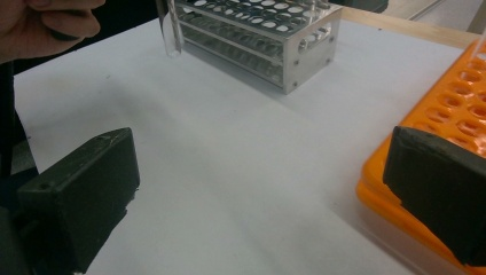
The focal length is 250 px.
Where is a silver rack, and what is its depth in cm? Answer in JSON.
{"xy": [269, 34], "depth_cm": 27.6}
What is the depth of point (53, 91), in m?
0.383
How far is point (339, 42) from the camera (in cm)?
38.4
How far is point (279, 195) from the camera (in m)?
0.220
